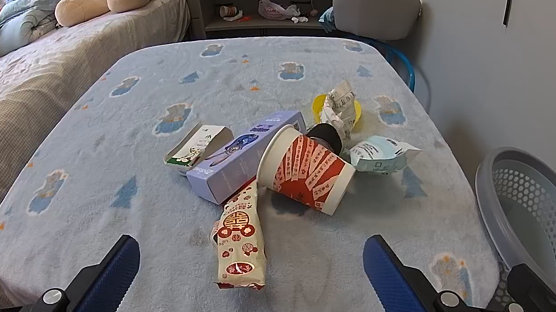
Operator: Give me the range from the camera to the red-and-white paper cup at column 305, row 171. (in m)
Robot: 0.244
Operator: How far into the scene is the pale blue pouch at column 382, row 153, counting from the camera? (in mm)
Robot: 240
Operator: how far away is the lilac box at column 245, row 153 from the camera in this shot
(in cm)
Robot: 28.1
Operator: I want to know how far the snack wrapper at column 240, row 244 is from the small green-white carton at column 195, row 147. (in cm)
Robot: 14.8
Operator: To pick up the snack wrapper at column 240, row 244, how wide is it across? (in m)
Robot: 0.040
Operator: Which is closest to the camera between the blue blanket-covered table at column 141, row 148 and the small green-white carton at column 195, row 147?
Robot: small green-white carton
